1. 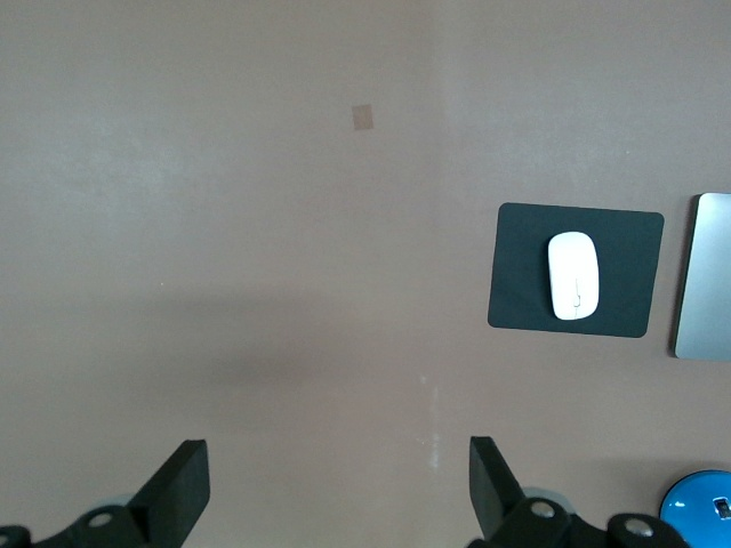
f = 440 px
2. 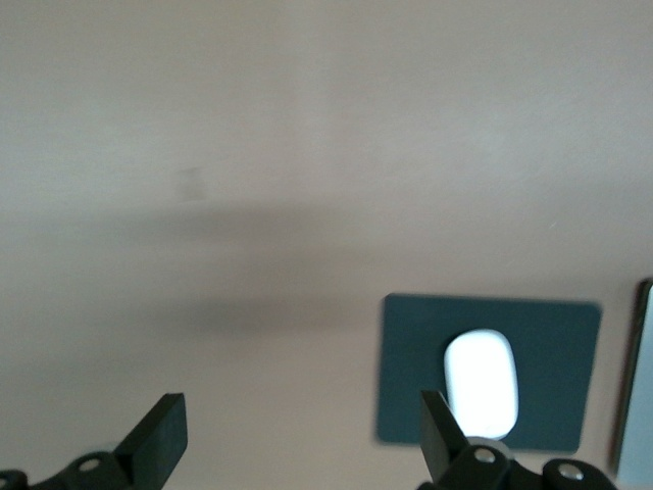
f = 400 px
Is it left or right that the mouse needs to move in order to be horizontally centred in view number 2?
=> left
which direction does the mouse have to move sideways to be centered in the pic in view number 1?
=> left
